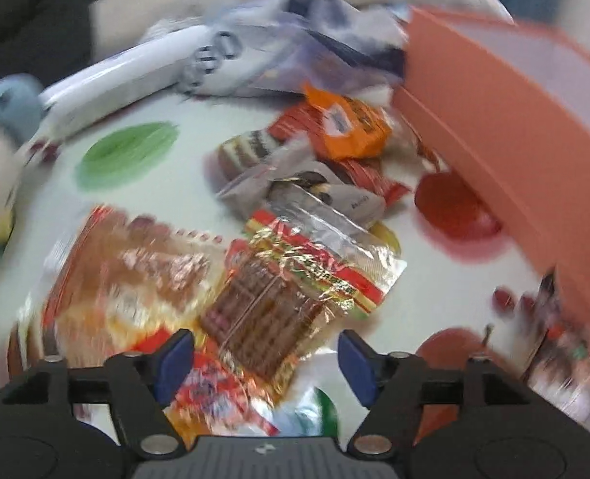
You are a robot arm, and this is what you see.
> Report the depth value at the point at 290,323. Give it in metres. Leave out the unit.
0.193
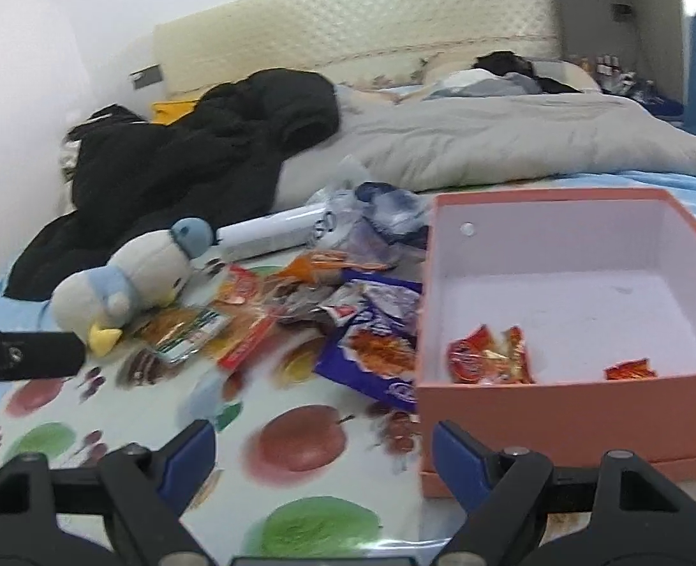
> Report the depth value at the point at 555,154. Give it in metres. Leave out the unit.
0.810
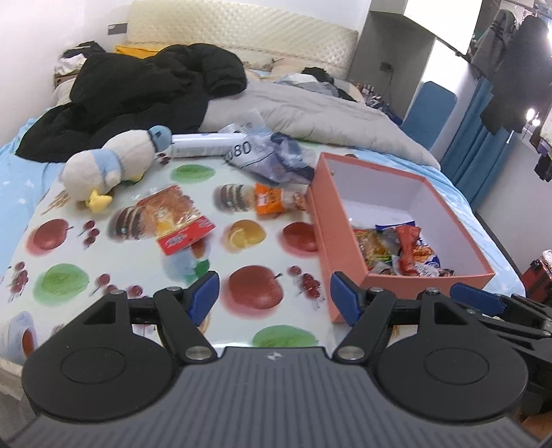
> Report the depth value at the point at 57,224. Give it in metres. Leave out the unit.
0.365
